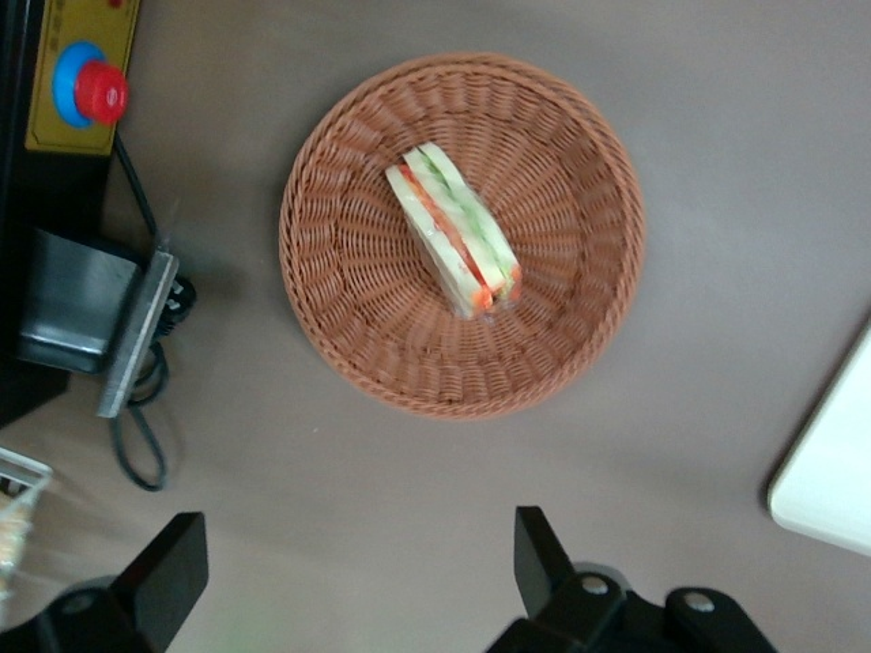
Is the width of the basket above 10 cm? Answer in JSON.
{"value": true}
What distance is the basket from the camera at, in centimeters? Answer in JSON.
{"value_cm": 47.1}
